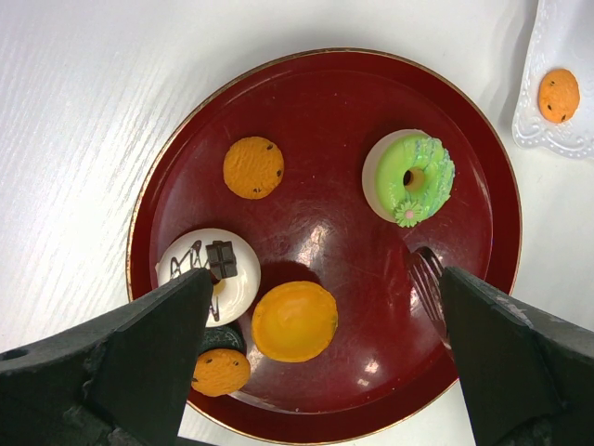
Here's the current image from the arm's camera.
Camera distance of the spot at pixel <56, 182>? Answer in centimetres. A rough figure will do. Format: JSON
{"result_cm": 27}
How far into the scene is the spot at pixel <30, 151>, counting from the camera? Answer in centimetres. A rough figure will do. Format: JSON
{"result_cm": 26}
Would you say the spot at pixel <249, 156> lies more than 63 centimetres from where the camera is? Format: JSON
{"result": false}
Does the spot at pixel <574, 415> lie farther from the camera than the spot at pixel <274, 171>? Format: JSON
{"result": false}
